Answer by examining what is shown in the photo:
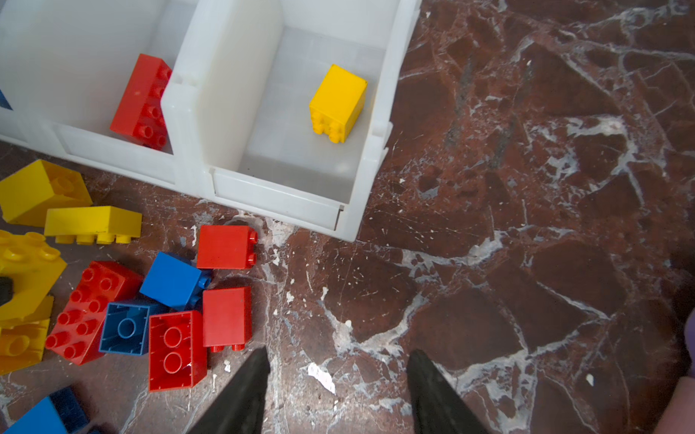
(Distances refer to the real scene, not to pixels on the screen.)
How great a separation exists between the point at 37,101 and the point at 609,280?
1.442 feet

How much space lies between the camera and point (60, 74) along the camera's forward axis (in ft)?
0.56

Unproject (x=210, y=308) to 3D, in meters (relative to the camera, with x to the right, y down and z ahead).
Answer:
(-0.104, 0.065, 0.189)

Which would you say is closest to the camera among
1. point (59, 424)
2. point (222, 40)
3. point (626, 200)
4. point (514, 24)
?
point (222, 40)

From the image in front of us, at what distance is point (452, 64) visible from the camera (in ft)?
0.79

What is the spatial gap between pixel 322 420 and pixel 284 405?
0.102 ft

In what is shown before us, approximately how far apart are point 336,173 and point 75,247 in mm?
232

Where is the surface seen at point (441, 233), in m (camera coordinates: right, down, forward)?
(0.077, 0.013, 0.217)

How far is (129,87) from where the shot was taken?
19.1 cm

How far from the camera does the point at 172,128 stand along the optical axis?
151 millimetres

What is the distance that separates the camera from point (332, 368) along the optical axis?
0.653 feet

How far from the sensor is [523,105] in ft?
0.78

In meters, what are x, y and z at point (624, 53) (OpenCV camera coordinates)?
(0.253, -0.141, 0.248)

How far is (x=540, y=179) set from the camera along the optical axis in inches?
8.95

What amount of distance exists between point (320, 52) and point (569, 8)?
0.793 feet

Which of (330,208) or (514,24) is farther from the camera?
(514,24)

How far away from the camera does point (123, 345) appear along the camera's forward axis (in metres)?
0.18

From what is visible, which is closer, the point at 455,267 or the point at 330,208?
the point at 330,208

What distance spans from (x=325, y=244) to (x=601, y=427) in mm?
239

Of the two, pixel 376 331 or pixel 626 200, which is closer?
pixel 376 331

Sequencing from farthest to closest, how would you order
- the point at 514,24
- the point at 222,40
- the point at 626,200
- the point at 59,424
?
1. the point at 514,24
2. the point at 626,200
3. the point at 59,424
4. the point at 222,40

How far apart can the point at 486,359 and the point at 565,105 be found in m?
0.22

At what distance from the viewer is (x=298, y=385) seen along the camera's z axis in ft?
0.65
